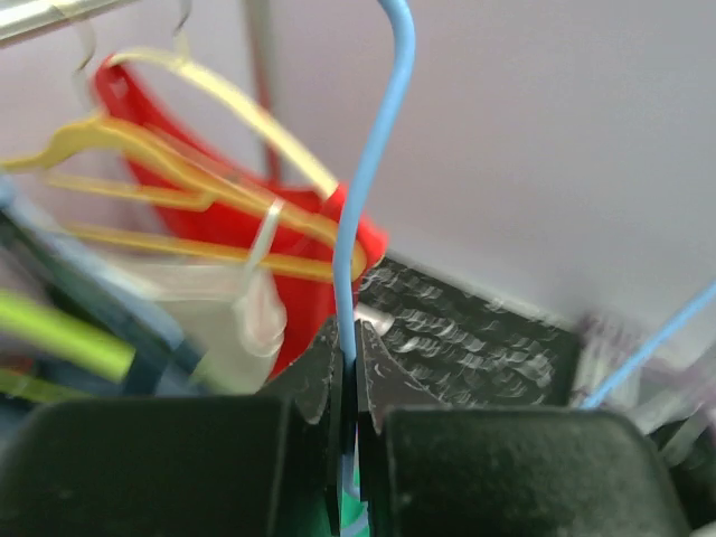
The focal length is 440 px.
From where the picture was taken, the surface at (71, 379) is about 307 millimetres away.
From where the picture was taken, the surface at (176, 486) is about 32 millimetres away.
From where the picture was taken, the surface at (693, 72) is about 517 millimetres away.
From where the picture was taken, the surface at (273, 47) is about 779 millimetres away.
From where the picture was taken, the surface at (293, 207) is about 412 millimetres away.
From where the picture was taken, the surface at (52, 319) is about 223 millimetres away.
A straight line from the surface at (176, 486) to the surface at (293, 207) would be 391 millimetres long.
